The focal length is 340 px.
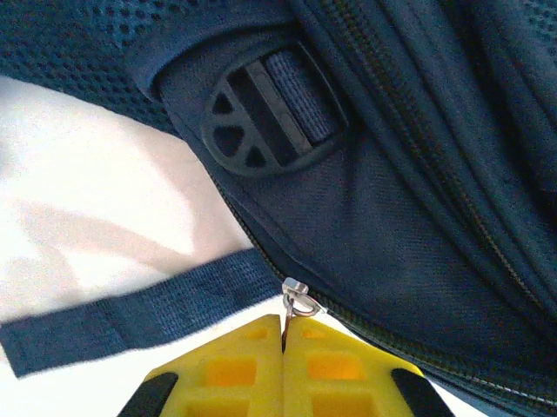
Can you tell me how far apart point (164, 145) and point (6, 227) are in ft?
0.249

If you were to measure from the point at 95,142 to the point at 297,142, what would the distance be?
0.090 metres

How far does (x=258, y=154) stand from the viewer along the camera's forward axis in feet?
0.299

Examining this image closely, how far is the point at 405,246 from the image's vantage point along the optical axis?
0.285ft

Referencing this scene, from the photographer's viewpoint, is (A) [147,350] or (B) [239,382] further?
(A) [147,350]

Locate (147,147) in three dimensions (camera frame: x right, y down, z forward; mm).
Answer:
(-52, -24, 134)

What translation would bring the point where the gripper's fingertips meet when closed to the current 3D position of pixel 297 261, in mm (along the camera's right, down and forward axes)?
(4, -19, 9)

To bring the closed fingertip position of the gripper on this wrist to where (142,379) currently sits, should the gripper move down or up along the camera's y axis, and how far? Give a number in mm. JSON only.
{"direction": "down", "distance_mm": 41}

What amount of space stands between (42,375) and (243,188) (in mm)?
134

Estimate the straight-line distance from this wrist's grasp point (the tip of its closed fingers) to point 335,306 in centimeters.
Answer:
1.8

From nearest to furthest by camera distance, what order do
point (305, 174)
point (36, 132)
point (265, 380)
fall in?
point (265, 380) → point (305, 174) → point (36, 132)

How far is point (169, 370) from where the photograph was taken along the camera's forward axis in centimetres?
6.5

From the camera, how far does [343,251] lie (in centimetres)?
9.5

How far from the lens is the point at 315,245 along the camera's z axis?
0.098m

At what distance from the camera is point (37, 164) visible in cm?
13.6

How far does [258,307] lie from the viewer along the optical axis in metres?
0.142

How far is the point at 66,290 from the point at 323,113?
0.130 meters

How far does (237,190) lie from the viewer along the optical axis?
0.100 meters

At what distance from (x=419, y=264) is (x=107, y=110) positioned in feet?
0.403

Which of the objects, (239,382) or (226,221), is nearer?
(239,382)

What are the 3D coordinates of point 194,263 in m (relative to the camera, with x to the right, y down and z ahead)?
(-0.035, 0.023, 0.140)

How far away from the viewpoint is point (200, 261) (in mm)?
140

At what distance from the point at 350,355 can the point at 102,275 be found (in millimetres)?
114

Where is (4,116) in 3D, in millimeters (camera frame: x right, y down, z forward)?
(-108, -36, 134)

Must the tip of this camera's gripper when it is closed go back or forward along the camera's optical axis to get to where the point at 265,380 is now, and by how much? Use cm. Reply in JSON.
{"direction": "back", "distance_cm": 3.2}

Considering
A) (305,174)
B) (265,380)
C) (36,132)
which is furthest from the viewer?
(36,132)
